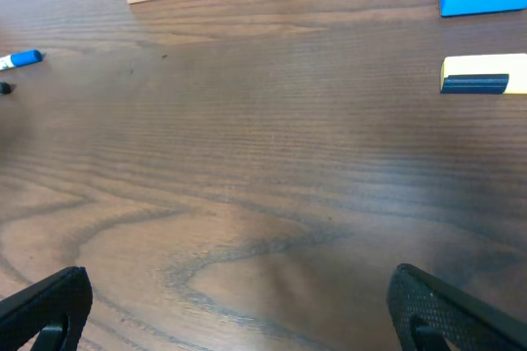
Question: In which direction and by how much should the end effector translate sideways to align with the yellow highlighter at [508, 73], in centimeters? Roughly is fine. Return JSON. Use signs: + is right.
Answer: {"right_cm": 16}

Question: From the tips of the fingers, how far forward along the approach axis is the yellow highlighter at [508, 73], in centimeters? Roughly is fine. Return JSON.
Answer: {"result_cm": 12}

